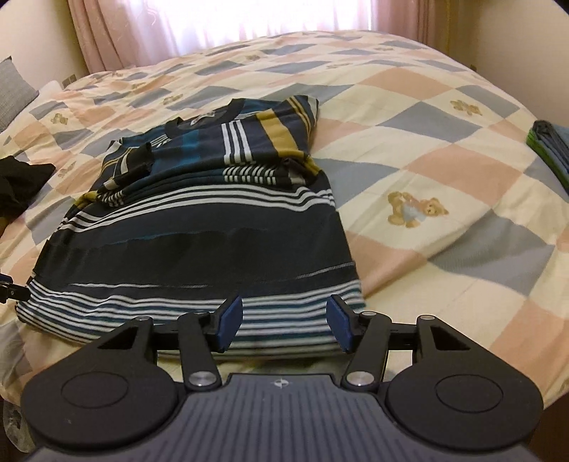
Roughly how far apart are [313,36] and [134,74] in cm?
85.2

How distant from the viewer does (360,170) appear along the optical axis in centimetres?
33.5

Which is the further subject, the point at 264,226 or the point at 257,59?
the point at 257,59

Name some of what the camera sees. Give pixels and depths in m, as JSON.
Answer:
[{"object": "striped shirt", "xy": [199, 227], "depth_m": 0.287}, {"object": "checked quilt", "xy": [444, 149], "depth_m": 0.346}, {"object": "pale neck label", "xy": [201, 117], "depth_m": 0.488}]

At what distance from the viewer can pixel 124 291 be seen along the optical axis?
250 millimetres

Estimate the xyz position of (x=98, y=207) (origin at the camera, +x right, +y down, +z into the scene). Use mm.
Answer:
(-310, -58, 365)

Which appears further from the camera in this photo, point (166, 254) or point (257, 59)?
point (257, 59)

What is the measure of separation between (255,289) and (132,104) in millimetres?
820

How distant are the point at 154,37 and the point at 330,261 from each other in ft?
6.715

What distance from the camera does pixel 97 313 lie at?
0.766 ft

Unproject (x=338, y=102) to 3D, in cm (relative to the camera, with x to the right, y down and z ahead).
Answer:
(10.8, -27.4, 46.1)

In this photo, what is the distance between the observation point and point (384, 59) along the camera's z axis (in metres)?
0.597

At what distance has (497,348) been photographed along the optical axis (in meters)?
0.171

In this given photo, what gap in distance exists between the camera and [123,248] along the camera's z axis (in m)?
0.288

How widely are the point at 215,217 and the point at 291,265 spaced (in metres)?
0.108

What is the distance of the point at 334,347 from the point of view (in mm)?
189

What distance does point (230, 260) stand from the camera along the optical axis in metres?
0.258

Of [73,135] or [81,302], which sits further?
[73,135]
